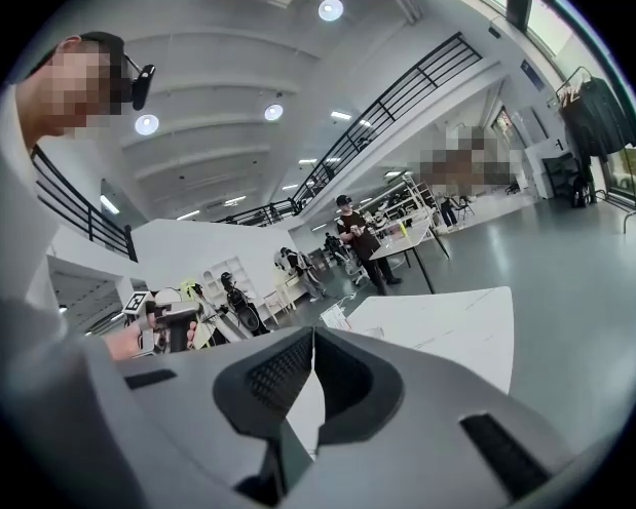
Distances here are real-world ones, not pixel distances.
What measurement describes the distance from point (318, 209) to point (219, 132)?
15.689ft

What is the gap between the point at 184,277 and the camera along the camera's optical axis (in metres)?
2.869

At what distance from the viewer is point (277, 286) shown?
400.7cm

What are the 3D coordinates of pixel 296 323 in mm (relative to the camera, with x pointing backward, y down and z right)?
(-2988, 1405, -436)

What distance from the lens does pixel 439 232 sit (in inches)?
137.01

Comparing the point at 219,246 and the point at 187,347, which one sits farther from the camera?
the point at 219,246

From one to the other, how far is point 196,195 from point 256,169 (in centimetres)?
319.9

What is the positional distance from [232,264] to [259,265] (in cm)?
69.3

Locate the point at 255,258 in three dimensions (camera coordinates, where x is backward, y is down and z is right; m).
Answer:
(-4.016, 0.098, -1.682)

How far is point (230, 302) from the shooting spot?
2651mm

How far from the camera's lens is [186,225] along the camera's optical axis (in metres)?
3.225

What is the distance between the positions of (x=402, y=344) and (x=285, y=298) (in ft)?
12.714

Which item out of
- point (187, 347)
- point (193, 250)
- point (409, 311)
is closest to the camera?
point (187, 347)

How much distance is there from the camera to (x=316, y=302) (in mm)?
3647

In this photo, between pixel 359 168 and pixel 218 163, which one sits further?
pixel 218 163

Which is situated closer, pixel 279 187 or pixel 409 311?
pixel 409 311

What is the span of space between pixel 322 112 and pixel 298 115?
94.1cm

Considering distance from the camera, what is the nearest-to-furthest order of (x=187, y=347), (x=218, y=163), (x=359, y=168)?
(x=187, y=347)
(x=359, y=168)
(x=218, y=163)

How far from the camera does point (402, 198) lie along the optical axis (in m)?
3.646

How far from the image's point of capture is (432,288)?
4.635 feet

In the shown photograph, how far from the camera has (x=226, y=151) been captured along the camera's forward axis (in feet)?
16.690

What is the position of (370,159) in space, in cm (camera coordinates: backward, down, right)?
(-353.0, -244.3, 134.9)

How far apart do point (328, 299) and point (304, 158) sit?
7301 mm
